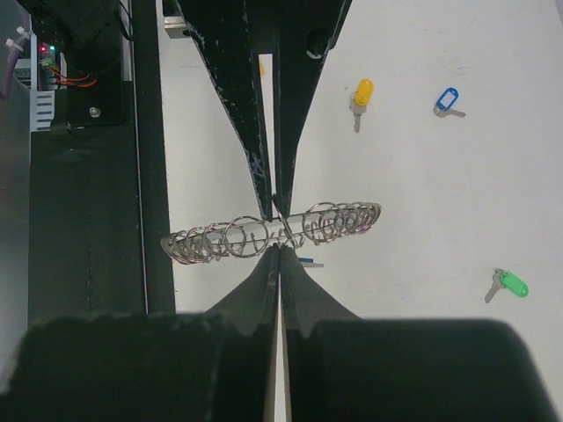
1. Depth reading at the point at (x=548, y=73) in cm? Format: JSON
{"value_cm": 58.3}
2. Check whether the point at (x=289, y=316) lies at a greater depth than the point at (x=73, y=98). Format: JSON
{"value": false}
3. how far the point at (x=348, y=150) from the point at (x=289, y=316)
(Unit: cm) Format: JSON
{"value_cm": 44.7}
4. What's the length of the vector from the point at (x=24, y=18) to the point at (x=179, y=152) in cm? Format: JSON
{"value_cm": 28.5}
5. Using depth, how far is the point at (x=91, y=71) from the point at (x=548, y=73) in cm? Format: JSON
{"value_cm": 72.5}
